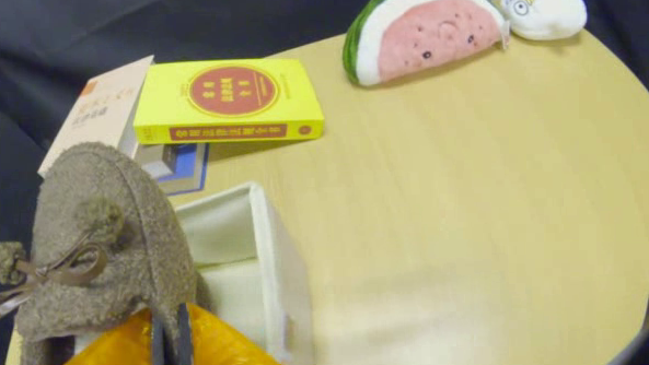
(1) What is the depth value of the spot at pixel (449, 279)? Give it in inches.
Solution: 13.5 in.
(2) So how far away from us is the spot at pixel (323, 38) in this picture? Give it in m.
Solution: 0.772 m.
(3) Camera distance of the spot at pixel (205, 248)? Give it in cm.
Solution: 31.6 cm.
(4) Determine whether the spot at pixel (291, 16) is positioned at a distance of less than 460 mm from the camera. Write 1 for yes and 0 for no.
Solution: 0
